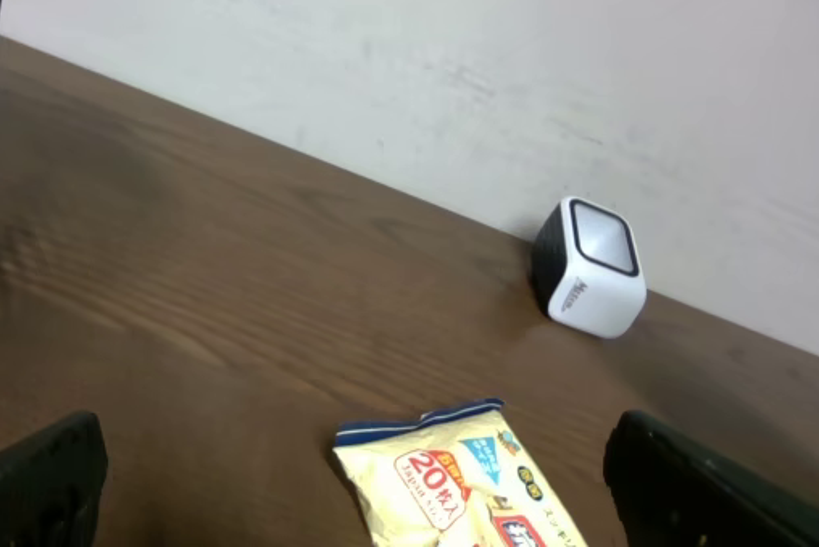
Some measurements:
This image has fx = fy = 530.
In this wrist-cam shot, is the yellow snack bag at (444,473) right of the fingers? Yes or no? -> yes
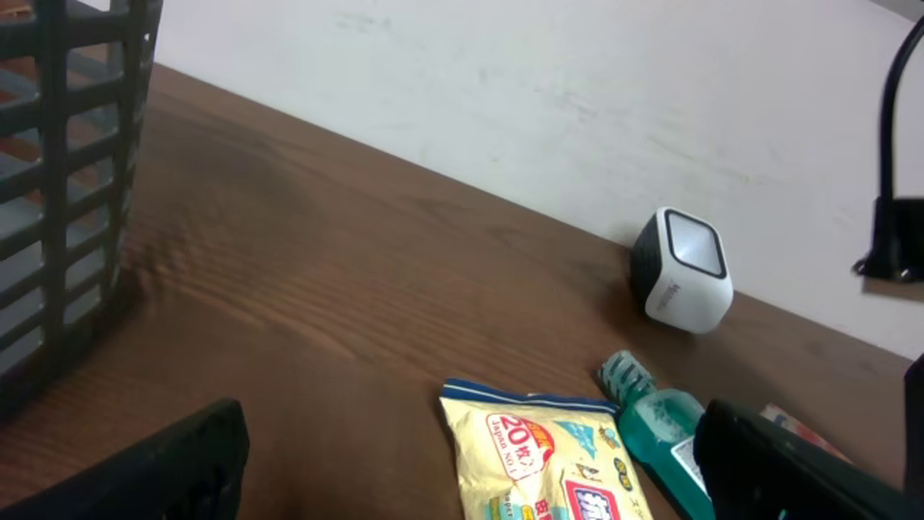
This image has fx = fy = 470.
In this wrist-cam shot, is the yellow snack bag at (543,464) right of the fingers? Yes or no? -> yes
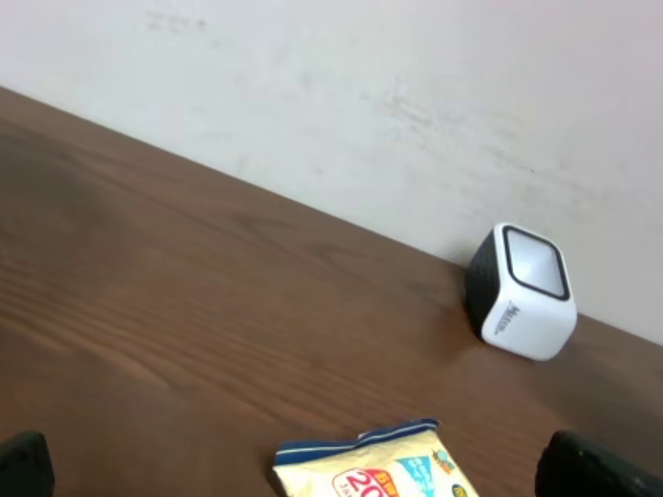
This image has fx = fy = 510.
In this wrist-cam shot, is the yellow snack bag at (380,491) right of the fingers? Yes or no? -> yes
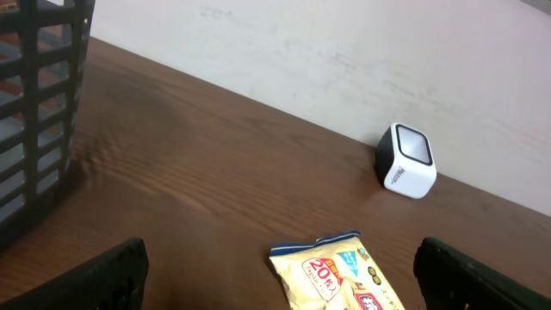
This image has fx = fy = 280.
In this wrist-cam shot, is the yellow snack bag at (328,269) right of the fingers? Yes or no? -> yes
